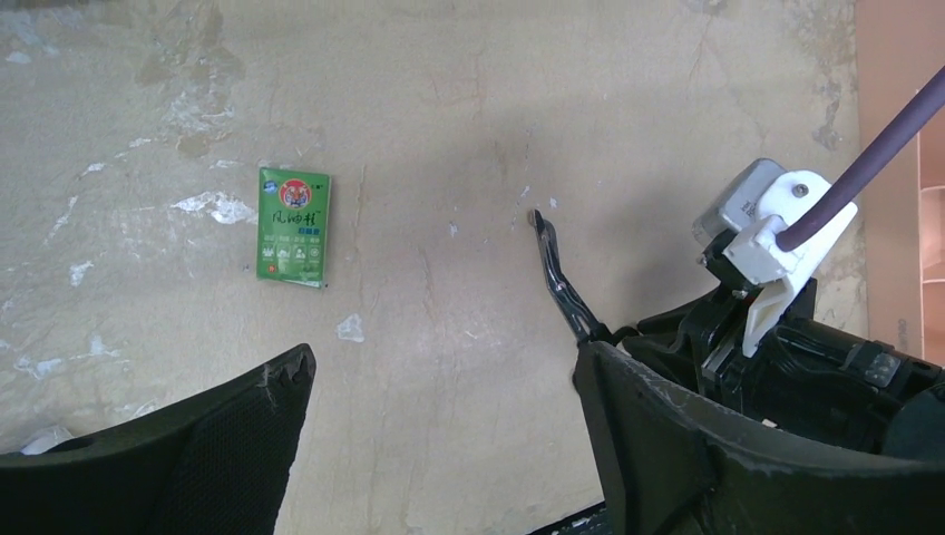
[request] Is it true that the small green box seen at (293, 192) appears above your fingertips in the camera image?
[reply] Yes.
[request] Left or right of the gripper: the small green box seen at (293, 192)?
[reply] Measured against the claw, the small green box seen at (293, 192) lies left.
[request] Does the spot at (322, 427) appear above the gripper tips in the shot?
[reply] No.
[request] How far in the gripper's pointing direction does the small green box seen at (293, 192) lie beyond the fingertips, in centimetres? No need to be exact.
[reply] For the fingertips to be even with the small green box seen at (293, 192), the arm must advance 11 cm.
